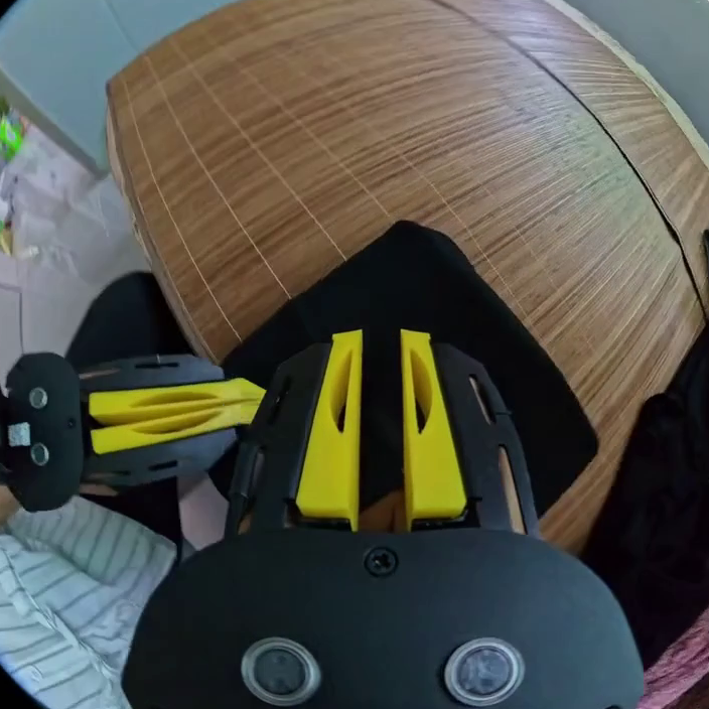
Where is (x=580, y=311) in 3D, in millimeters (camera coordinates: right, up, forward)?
(348, 65, 343)

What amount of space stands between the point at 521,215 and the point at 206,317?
47.2cm

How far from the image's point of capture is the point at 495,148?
35.1 cm

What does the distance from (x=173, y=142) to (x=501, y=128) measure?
1.906ft

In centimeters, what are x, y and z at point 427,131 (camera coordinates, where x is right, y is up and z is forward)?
(10.7, 35.5, 35.4)

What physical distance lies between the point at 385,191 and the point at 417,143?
0.11m

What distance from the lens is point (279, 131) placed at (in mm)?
356

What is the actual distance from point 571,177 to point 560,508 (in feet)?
1.89

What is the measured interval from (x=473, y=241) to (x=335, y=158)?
0.23 metres

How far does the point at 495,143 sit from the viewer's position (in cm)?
35.1

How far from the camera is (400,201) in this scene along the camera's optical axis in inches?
13.72

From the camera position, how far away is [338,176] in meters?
0.35

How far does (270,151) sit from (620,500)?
0.83m

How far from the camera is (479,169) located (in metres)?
0.35

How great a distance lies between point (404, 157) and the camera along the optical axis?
0.35m

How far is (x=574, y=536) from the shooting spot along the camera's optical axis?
13.10 inches

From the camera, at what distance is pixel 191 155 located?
357 millimetres

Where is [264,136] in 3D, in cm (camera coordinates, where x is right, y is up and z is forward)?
(-15.2, 33.9, 35.6)
